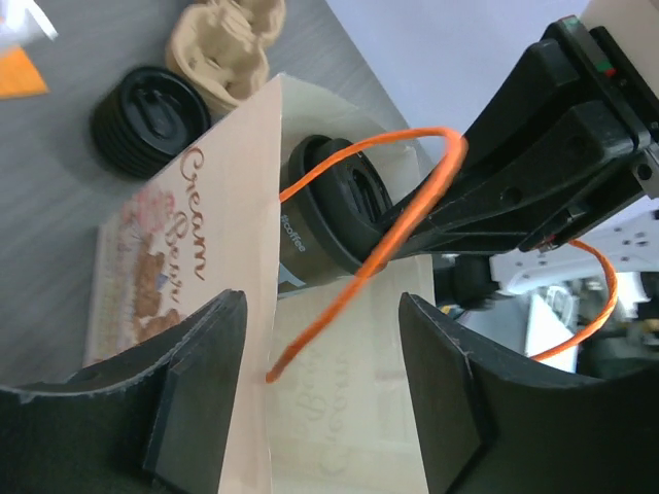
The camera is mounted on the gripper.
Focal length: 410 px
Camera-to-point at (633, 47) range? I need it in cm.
About 14.2 cm.
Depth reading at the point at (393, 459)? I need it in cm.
I'd estimate 24.3 cm.
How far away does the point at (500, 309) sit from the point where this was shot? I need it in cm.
The camera is 85.5 cm from the point at (500, 309).
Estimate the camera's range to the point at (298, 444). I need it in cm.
29.6 cm from the camera.
